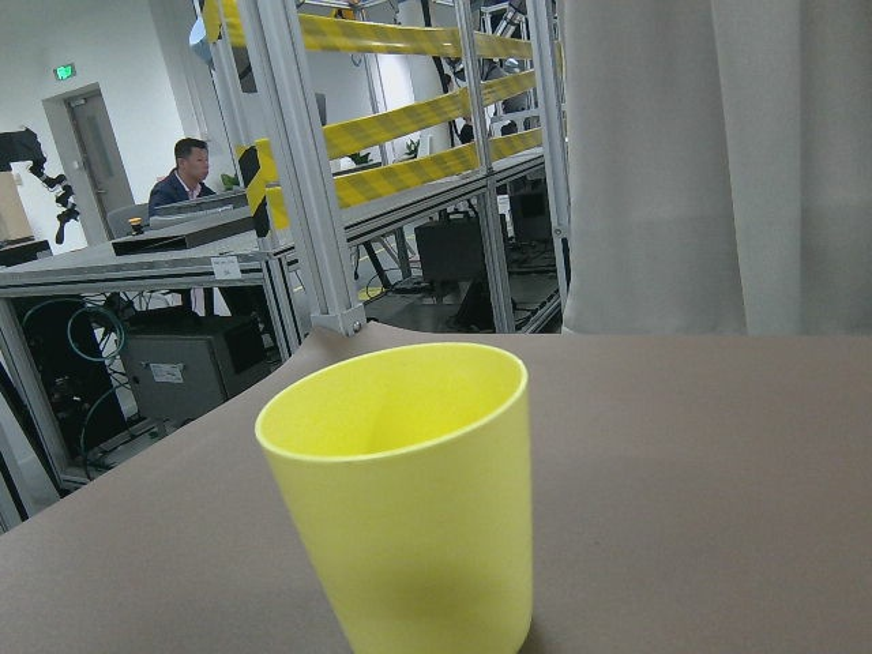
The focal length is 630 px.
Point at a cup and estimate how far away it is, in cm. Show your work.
Position in the image: (428, 578)
Endpoints: (285, 501), (529, 497)
Size in the image = √((529 - 285)² + (501 - 497)²) = 244 px
Real size ≈ 6.9 cm
Distance from the camera = focal length × real size / size in the image = 630 × 6.9 / 244 = 17.8 cm
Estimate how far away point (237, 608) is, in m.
0.243
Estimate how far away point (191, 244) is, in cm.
168.6
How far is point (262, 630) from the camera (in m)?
0.229
